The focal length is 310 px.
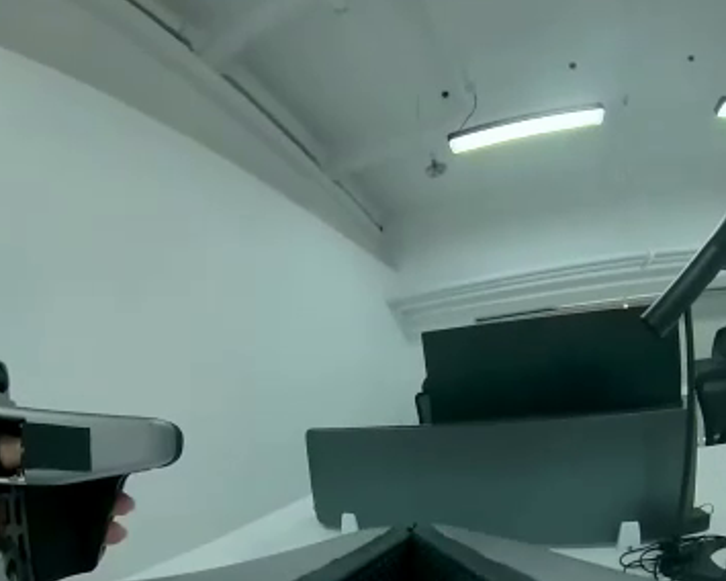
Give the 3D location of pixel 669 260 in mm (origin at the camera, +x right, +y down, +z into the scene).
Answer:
(2857, -479, 2155)

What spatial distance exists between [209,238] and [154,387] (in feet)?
2.76

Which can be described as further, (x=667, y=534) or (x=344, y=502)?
(x=344, y=502)

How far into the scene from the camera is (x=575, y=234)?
282.3cm

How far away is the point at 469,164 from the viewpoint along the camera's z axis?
3.21 metres

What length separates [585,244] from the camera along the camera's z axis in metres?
2.74

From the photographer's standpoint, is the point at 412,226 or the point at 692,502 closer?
the point at 692,502

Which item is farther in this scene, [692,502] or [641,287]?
[641,287]

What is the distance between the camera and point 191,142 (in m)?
1.73

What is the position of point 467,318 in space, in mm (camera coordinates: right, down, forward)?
(1220, 296, 3504)

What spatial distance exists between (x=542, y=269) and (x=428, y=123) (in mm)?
1733

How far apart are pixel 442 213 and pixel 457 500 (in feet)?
11.81

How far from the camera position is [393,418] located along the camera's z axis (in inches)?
113.26

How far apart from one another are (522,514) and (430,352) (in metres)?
0.42

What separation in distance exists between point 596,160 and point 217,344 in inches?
150.42

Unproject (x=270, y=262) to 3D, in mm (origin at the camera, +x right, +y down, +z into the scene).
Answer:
(-599, -189, 2069)

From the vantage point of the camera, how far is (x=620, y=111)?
2191mm

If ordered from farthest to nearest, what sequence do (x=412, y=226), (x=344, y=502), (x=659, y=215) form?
(x=412, y=226), (x=659, y=215), (x=344, y=502)

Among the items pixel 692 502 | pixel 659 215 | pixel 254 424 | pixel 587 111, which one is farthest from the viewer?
pixel 659 215

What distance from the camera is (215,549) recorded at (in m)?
0.53

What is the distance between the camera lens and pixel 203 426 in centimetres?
131.8

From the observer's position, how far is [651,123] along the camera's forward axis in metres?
2.16

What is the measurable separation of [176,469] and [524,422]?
1.41m
